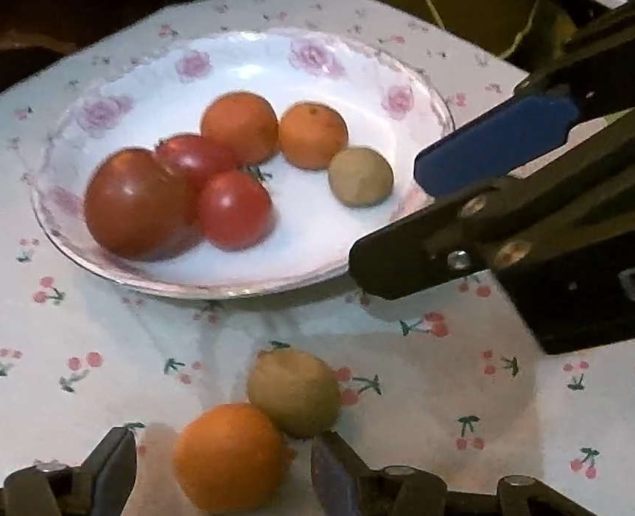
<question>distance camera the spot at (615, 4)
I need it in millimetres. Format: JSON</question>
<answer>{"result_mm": 469}</answer>
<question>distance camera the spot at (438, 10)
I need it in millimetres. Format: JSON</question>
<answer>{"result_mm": 529}</answer>
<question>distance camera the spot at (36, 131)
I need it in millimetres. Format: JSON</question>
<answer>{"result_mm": 289}</answer>
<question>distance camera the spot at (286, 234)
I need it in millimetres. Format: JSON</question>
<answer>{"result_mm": 222}</answer>
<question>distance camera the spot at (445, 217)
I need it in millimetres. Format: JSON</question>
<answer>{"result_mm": 118}</answer>
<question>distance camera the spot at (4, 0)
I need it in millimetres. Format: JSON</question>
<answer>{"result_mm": 350}</answer>
